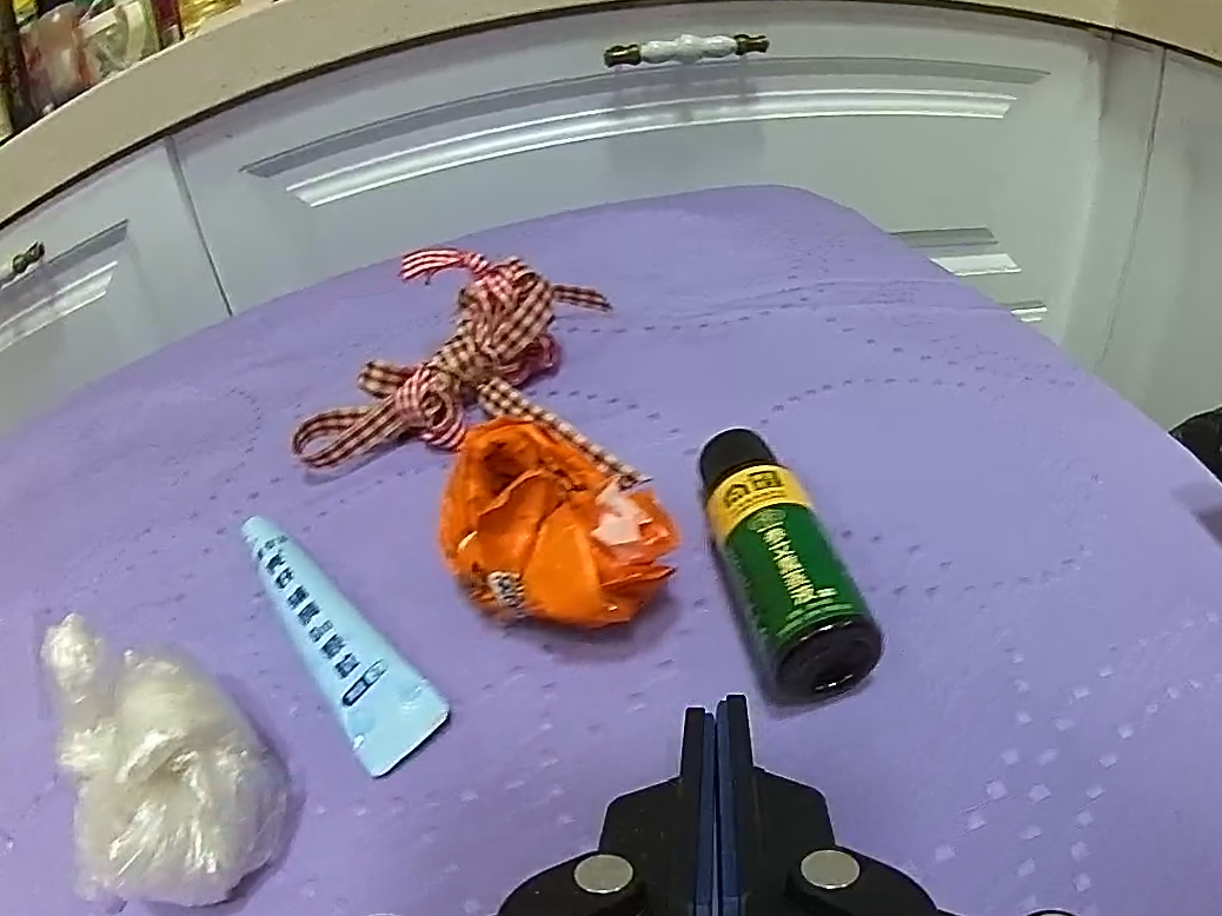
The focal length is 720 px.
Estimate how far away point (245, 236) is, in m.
0.434
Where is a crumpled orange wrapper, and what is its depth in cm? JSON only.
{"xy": [551, 543], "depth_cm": 14.8}
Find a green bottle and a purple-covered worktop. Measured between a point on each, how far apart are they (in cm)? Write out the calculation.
Green bottle: pixel (792, 572), depth ≈ 14.4 cm
Purple-covered worktop: pixel (1116, 584), depth ≈ 16.3 cm
Difference across the image ≈ 8.6 cm
Depth difference = 16.3 - 14.4 = 1.9 cm
Straight-line distance = sqrt(difference across the image^2 + depth difference^2) = sqrt(8.6^2 + 1.9^2) = 8.8 cm
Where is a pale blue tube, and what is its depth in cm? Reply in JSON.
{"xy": [339, 637], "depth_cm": 15.3}
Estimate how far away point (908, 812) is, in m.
0.130
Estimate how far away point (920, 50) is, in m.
0.466
